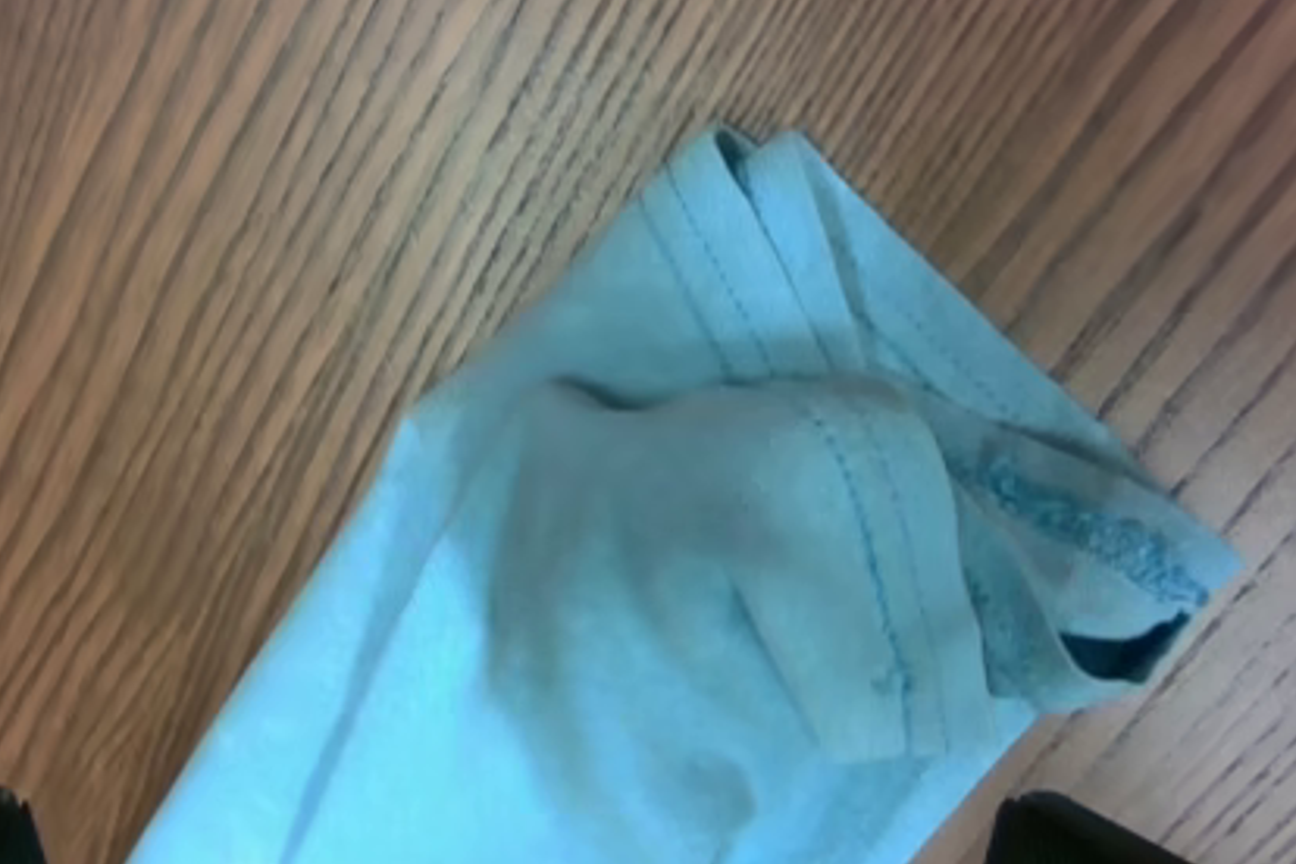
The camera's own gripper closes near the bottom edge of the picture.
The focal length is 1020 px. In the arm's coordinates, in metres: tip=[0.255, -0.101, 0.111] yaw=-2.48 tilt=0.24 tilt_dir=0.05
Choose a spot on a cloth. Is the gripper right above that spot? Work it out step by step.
Cloth: at (752, 543)
Where the gripper would land: (609, 543)
Offset right in the image ≈ 0.024 m
Offset up in the image ≈ 0.004 m
Image right, in the arm's axes = (cos(yaw), sin(yaw)) = (cos(-2.48), sin(-2.48)) = (-0.789, -0.614)
Image up, in the arm's axes = (-sin(yaw), cos(yaw)) = (0.614, -0.789)
Move = offset right × image right + offset up × image up = 0.024 × (-0.789, -0.614) + 0.004 × (0.614, -0.789) = (-0.016, -0.018) m
Goal = tip + move = (0.255, -0.101) + (-0.016, -0.018) = (0.239, -0.119) m
Distance to move = √((-0.016)² + (-0.018)²) = 0.024 m
Lined up (within 0.02 m)? 0.024 ≥ 0.02, so no
